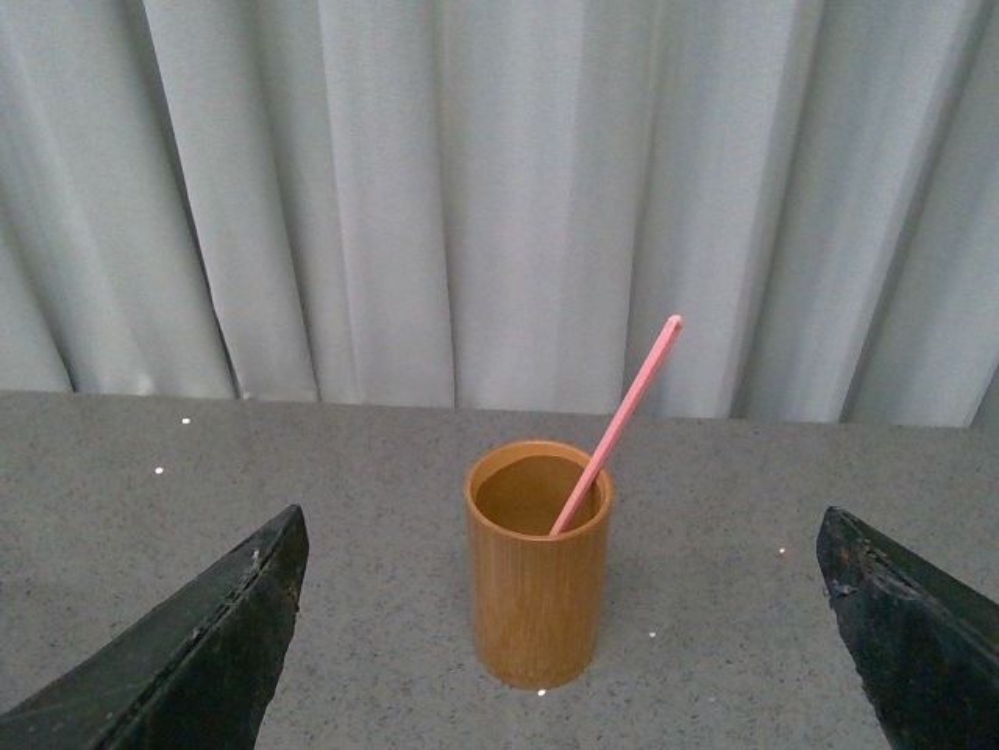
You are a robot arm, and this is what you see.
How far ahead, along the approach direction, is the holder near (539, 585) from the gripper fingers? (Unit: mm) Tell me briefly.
Looking down the gripper's axis, the fingertips are behind the holder near (539, 585) by 155mm.
